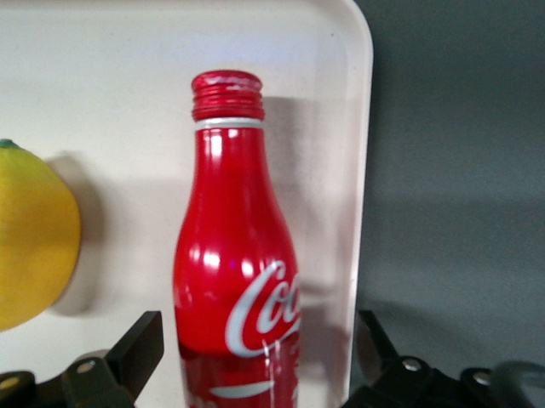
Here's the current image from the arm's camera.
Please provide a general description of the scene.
A red bottle with white lettering lies in a pale tray, with a rounded yellow item partly visible to its left. Black gripper fingers appear along the lower edge of the view. A plain grey surface is visible to the right of the tray.

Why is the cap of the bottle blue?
The cap is red, not blue.

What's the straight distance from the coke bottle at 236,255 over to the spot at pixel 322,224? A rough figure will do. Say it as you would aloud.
six centimetres

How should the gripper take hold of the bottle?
It should grasp the bottle around its body with steady, moderate pressure, as the surface appears smooth and glossy.

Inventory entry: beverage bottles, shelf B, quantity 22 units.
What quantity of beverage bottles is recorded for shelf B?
The recorded quantity is 22 units.

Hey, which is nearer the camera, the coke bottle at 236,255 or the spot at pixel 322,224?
the coke bottle at 236,255

